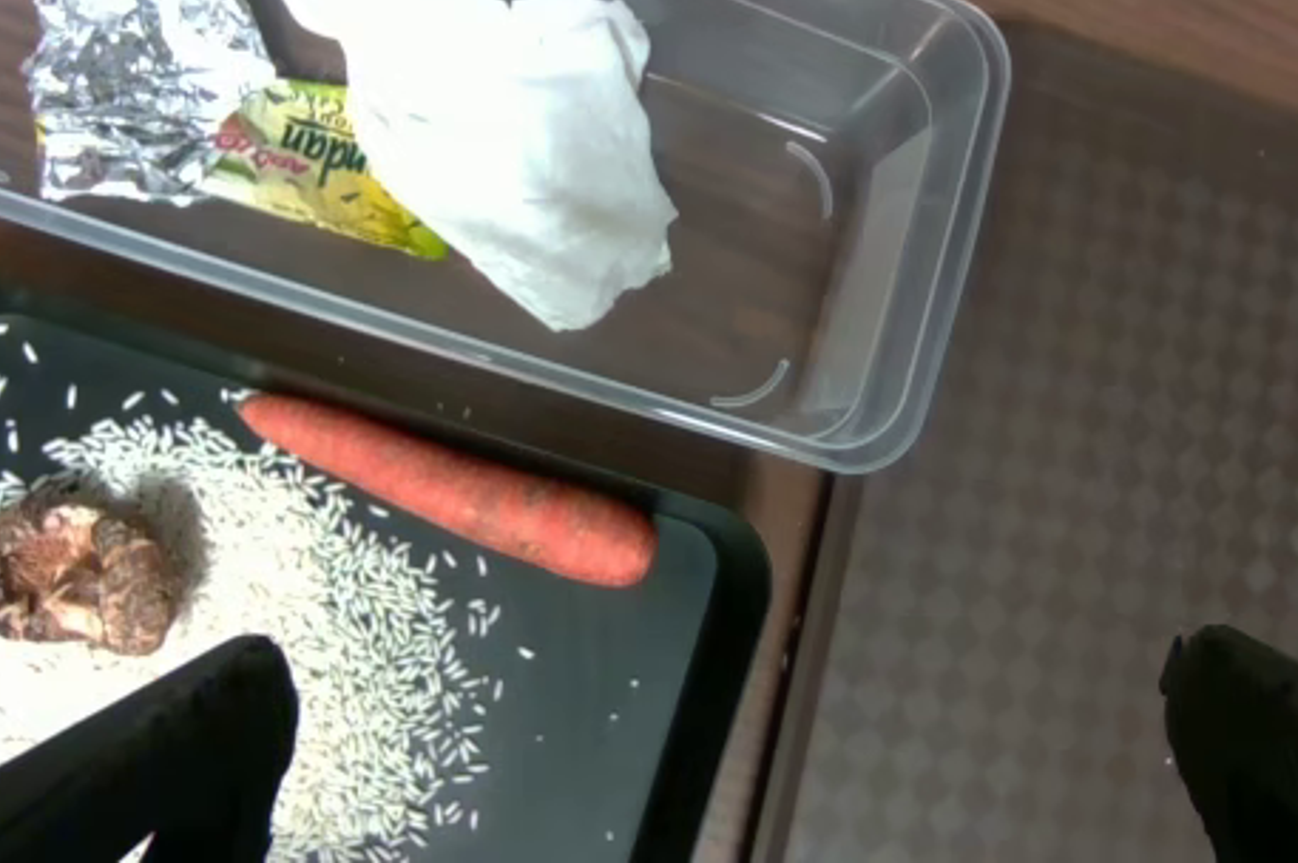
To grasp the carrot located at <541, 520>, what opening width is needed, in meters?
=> 0.022 meters
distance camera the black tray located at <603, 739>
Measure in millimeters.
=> 304 millimeters
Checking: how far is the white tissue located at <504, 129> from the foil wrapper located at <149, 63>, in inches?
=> 4.3 inches
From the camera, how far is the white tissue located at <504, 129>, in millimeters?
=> 290 millimeters
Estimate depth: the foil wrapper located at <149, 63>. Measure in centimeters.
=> 28.2 centimeters
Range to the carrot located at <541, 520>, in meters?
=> 0.283 meters
